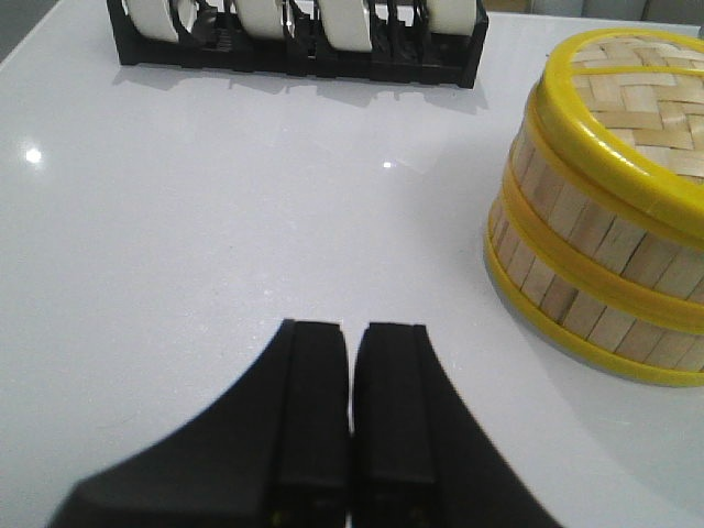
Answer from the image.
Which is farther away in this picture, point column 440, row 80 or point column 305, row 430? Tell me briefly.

The farther one is point column 440, row 80.

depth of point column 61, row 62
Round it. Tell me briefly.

60 cm, roughly.

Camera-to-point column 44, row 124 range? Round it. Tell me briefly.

Roughly 51 cm.

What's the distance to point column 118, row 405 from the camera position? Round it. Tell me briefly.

Approximately 32 cm.

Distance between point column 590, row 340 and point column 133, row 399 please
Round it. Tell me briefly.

Roughly 29 cm.

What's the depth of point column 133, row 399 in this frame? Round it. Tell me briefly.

I'd estimate 32 cm.

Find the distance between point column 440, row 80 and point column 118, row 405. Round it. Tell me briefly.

~48 cm

